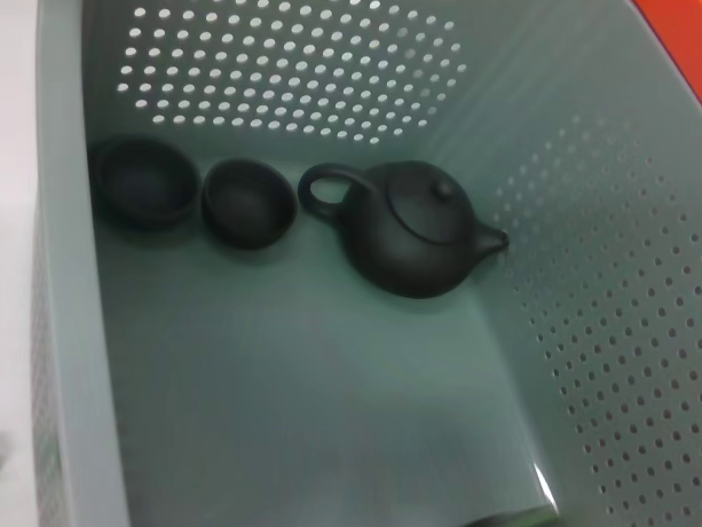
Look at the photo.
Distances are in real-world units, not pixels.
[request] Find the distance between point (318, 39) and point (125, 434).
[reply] 194 mm
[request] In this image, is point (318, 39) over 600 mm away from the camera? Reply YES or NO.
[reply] NO
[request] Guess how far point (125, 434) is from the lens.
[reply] 285 mm
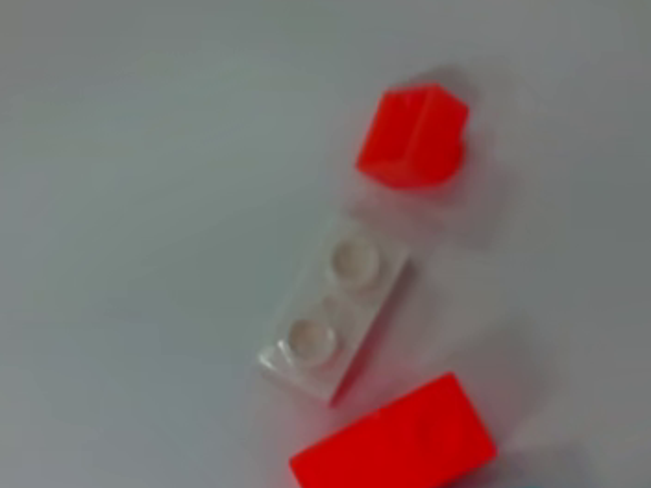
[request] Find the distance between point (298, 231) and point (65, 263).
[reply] 44 mm
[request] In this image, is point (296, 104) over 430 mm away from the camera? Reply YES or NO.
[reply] NO
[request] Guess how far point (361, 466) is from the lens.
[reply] 185 mm
